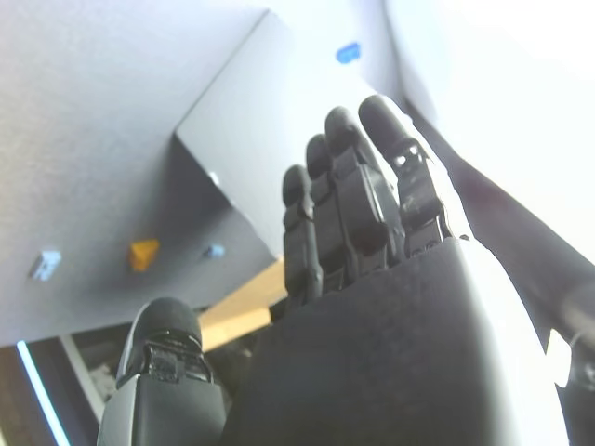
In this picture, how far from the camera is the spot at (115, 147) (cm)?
26.5 cm.

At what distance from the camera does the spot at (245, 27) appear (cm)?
26.0 cm.

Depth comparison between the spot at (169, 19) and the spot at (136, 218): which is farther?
The spot at (136, 218).

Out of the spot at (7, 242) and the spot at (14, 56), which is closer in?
The spot at (14, 56).

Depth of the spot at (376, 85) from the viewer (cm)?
45.0 cm.

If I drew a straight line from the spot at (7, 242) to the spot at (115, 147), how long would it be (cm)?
12.8 cm.

